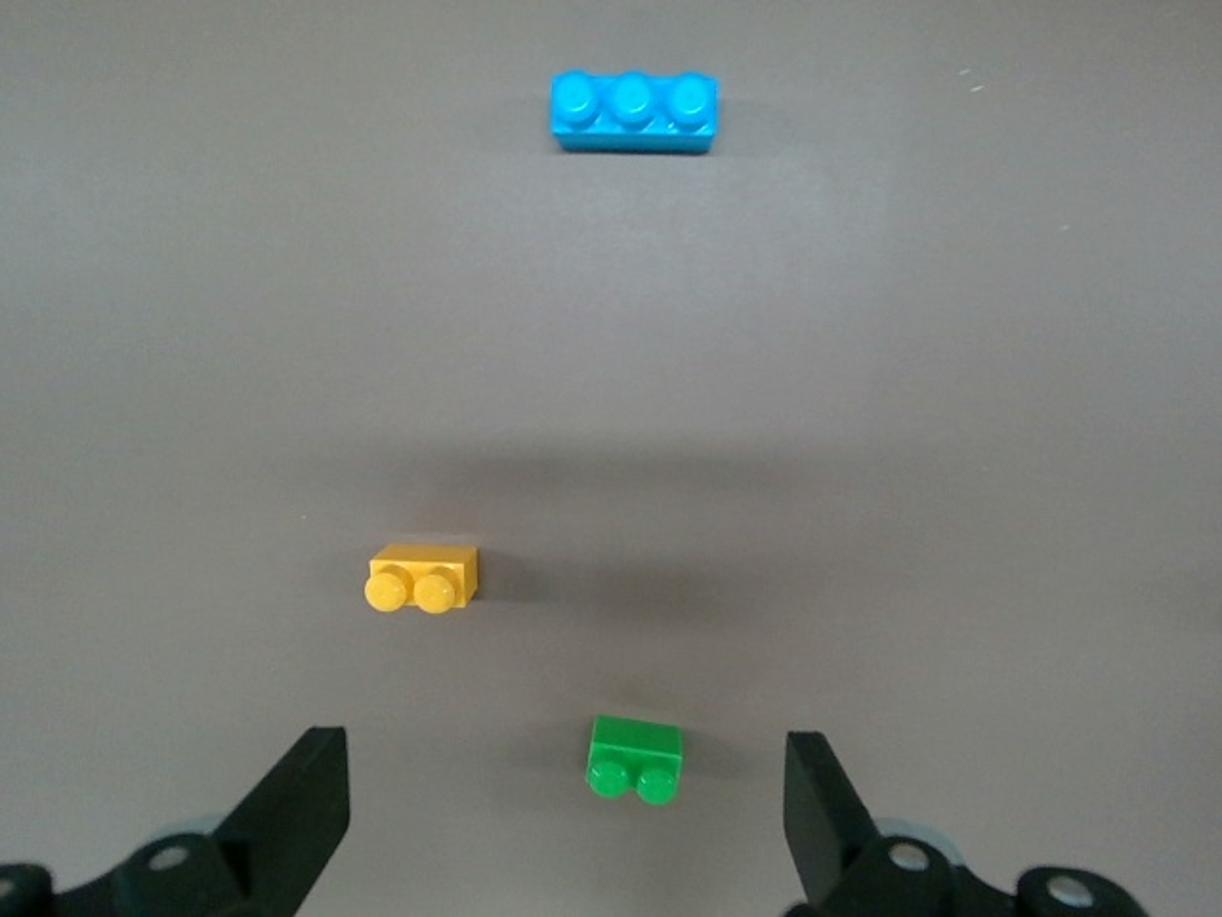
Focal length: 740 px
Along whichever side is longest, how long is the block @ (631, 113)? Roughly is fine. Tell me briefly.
9 centimetres end to end.
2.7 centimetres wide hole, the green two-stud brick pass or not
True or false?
false
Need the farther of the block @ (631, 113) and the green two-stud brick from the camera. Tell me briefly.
Probably the green two-stud brick.
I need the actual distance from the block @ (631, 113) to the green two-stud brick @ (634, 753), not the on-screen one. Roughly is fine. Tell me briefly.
Somewhere around 40 centimetres.
